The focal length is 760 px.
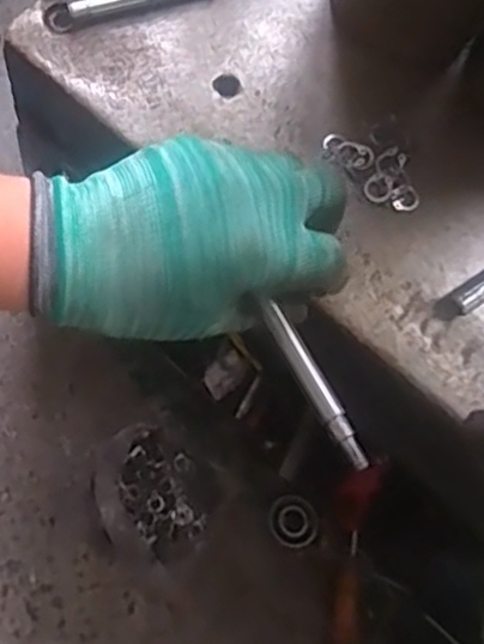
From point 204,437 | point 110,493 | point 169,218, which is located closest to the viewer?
point 169,218

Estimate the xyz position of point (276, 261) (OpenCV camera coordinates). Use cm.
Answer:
(1.4, -2.7, 32.7)

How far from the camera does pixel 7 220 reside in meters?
0.317

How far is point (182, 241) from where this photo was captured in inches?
12.59

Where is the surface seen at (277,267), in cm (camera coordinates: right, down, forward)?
(1.4, -2.4, 32.9)

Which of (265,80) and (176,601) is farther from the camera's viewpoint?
(176,601)

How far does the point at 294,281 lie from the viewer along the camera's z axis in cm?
34.0

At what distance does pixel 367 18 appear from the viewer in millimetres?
409

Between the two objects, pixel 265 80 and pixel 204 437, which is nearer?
pixel 265 80

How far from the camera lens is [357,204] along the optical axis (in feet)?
1.347

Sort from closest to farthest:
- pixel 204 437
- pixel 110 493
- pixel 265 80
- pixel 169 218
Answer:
pixel 169 218
pixel 265 80
pixel 110 493
pixel 204 437

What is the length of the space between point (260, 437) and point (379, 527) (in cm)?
13.5

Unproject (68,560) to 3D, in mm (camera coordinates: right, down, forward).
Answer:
(-169, 224, 766)

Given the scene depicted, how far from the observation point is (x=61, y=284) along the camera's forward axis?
12.87 inches

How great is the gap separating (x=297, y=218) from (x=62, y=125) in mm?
207

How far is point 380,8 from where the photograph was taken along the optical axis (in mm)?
395

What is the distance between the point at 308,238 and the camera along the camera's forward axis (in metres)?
0.336

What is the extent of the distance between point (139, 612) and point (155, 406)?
7.37 inches

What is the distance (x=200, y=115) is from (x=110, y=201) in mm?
99

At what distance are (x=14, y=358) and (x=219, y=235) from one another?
52.7 centimetres

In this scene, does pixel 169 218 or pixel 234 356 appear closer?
pixel 169 218

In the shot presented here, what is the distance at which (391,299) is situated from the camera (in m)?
0.404
